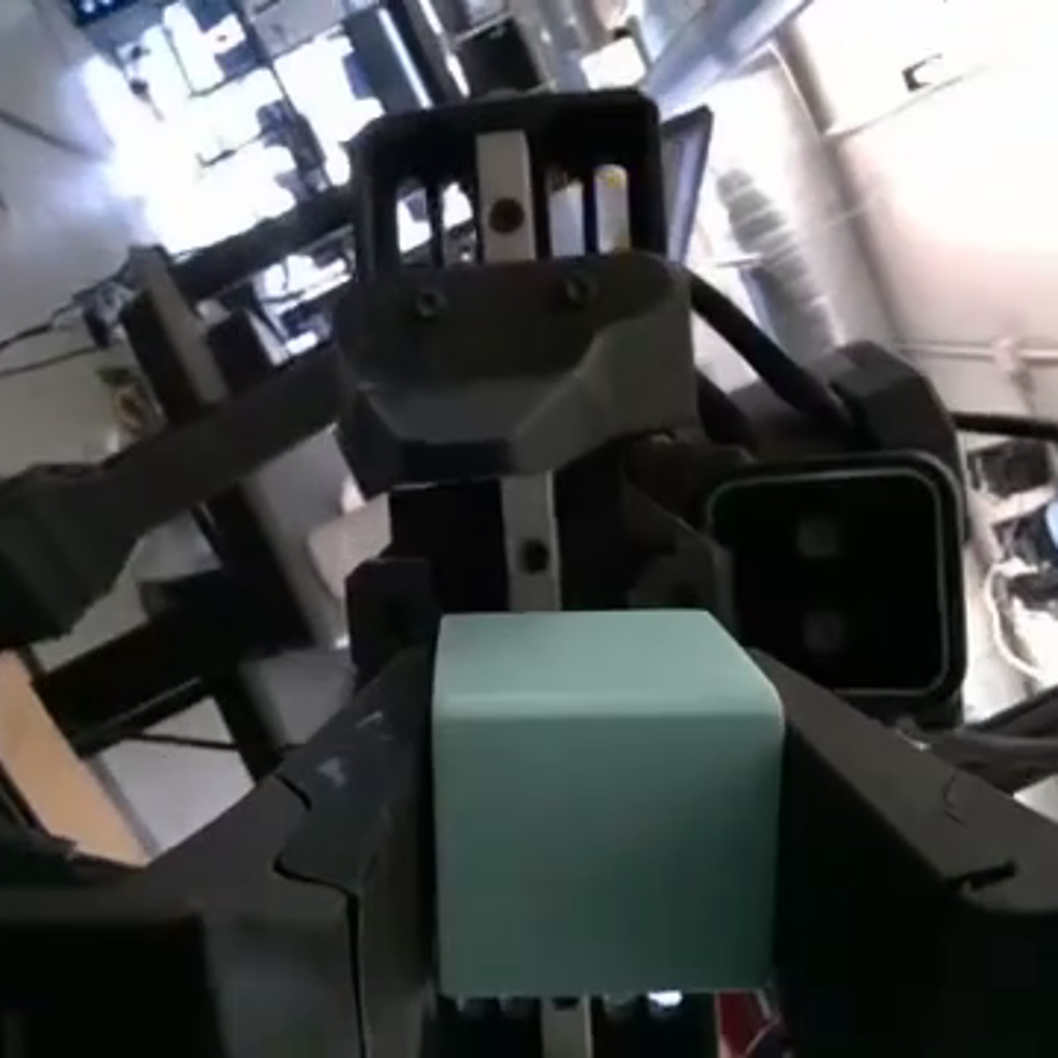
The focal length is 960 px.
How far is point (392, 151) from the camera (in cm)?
17.4
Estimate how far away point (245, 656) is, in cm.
93.5
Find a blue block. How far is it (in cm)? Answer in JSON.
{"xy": [606, 709], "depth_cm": 7.9}
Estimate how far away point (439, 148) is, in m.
0.176
